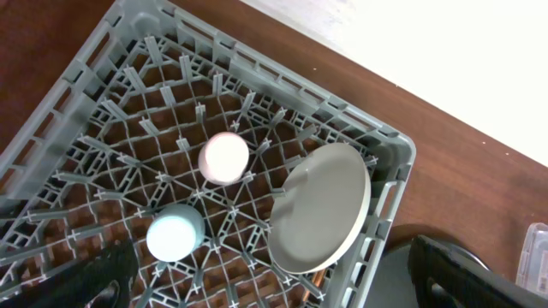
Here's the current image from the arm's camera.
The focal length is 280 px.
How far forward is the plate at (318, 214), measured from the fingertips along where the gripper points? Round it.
22cm from the fingertips.
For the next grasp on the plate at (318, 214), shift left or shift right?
I'd say right.
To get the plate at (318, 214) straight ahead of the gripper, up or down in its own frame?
It's down in the gripper's frame.
